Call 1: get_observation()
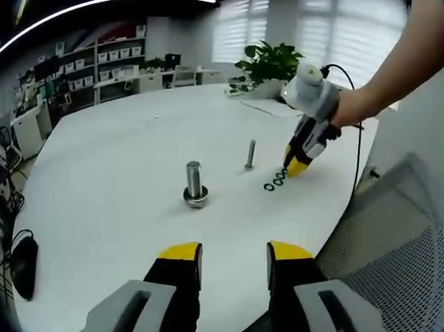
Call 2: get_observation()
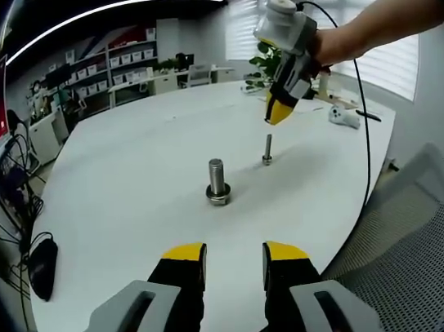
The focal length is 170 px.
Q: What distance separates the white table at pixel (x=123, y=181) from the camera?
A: Approx. 12.1 in.
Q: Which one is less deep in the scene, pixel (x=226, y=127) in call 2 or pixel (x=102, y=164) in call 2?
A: Pixel (x=102, y=164) in call 2.
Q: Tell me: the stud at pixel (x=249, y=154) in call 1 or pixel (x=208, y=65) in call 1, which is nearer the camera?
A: The stud at pixel (x=249, y=154) in call 1.
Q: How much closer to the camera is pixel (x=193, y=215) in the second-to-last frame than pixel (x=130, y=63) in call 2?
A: 145.1 in.
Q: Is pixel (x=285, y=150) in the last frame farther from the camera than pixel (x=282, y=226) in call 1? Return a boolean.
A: True
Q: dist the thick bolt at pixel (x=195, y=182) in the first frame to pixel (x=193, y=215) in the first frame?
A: Approx. 1.9 in.
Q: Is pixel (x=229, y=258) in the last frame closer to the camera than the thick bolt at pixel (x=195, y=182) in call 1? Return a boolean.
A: True
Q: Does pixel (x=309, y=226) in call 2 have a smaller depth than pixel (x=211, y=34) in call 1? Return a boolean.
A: True
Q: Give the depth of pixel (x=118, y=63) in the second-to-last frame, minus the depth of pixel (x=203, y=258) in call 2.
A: 139.2 in.
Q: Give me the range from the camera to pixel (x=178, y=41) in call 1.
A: Approx. 160.2 in.
